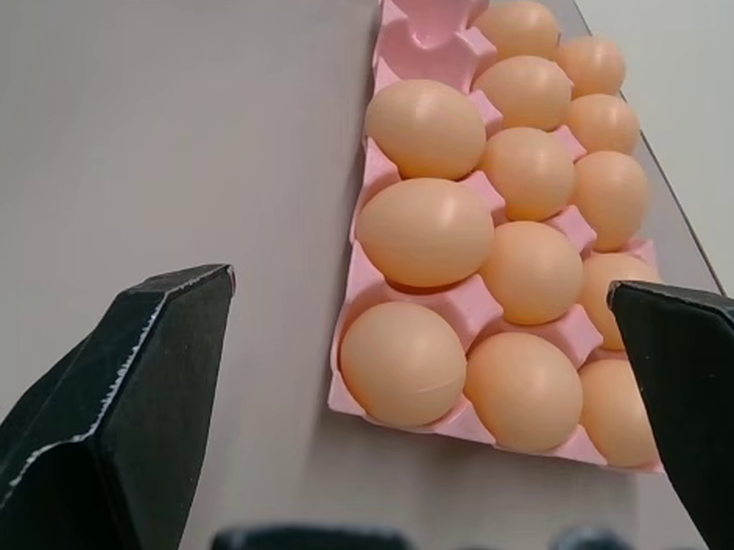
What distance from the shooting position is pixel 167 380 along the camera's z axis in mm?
74

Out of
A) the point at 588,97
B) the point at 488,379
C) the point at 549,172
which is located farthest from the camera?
the point at 588,97

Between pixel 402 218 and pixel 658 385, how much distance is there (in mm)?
128

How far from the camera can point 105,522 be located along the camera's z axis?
0.206 feet

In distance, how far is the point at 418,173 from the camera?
0.754 ft

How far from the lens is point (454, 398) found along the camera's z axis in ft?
0.620

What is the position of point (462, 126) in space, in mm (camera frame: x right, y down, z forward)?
(37, -56, 233)

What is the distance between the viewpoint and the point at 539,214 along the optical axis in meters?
0.241

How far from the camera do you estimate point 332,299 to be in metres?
0.231

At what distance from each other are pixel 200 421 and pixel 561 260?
16.4 cm

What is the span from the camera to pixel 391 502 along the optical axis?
0.202 m

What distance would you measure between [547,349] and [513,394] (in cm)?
2.2

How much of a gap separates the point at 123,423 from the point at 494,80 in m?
0.244

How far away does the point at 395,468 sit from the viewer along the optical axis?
0.209 meters

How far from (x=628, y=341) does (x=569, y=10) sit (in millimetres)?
355

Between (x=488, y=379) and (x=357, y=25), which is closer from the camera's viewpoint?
(x=488, y=379)

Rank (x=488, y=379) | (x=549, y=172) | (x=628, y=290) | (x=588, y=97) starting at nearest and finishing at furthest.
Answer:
1. (x=628, y=290)
2. (x=488, y=379)
3. (x=549, y=172)
4. (x=588, y=97)

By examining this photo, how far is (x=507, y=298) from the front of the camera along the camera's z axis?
21.8 cm

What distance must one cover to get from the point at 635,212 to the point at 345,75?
0.144 metres

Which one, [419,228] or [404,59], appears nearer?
[419,228]

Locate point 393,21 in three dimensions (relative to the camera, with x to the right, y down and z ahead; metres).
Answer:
(0.012, -0.114, 0.271)

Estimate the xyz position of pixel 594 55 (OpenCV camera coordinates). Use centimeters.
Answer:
(11.4, -11.0, 30.1)

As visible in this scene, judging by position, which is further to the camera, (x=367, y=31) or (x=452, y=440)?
(x=367, y=31)
